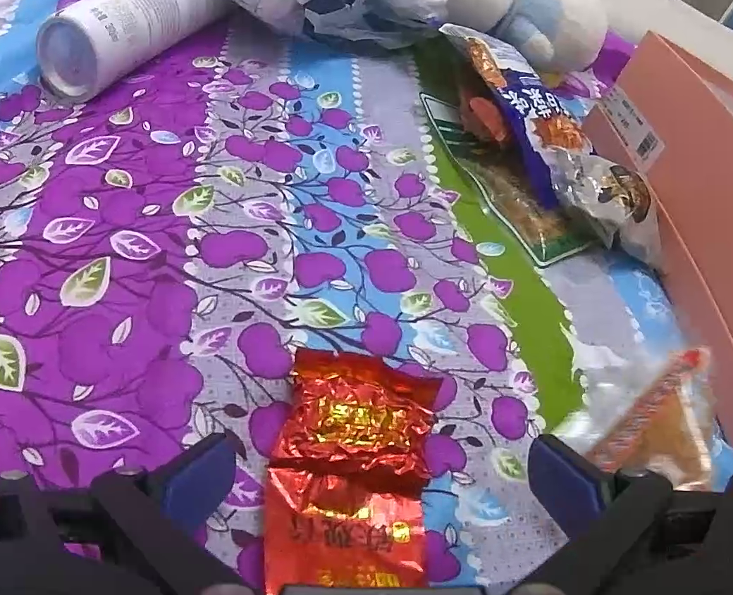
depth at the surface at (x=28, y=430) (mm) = 144
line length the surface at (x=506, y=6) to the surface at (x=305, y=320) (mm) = 341
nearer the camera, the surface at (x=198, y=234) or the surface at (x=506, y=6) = surface at (x=198, y=234)
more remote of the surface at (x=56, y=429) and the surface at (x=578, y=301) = surface at (x=578, y=301)
